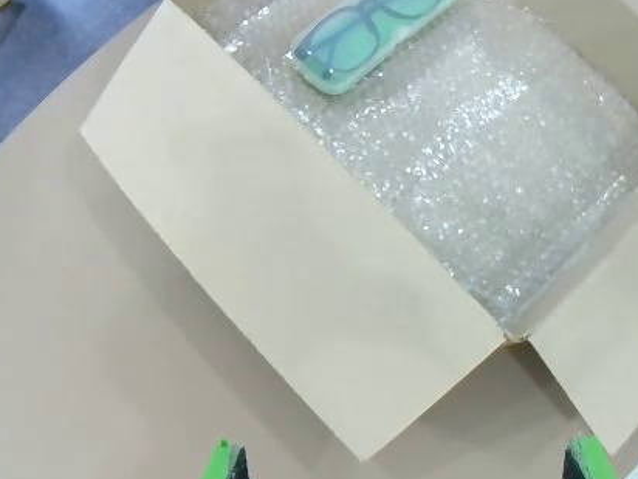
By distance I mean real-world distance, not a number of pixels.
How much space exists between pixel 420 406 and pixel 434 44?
301 mm

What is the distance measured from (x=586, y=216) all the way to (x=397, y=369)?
8.06 inches

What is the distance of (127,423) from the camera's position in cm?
41.5

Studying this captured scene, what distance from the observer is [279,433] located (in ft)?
1.324

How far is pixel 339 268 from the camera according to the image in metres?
0.344

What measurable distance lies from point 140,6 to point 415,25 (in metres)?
1.443

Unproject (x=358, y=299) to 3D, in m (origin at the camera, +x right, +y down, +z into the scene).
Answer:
(0.024, 0.037, 0.340)

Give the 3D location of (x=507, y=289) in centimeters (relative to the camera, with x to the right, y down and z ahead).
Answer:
(13.8, 3.5, 39.7)

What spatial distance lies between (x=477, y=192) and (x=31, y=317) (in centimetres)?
38.6

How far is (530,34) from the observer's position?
451mm

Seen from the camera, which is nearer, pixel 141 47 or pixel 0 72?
pixel 141 47

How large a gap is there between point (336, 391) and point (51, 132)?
357mm

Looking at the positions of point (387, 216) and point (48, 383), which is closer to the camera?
point (387, 216)

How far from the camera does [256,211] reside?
36.5 cm

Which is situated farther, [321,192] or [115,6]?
[115,6]

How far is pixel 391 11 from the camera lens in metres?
0.436

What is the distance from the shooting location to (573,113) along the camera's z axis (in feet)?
1.414

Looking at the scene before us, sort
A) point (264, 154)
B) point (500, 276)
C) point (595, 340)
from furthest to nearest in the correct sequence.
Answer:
point (500, 276) > point (264, 154) > point (595, 340)

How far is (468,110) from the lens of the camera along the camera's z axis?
1.436 ft

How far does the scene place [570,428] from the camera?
0.382m

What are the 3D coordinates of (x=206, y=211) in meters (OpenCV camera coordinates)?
(-0.077, -0.020, 0.381)

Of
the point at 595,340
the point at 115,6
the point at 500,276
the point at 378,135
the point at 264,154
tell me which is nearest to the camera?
the point at 595,340

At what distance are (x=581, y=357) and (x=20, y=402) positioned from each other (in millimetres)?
440
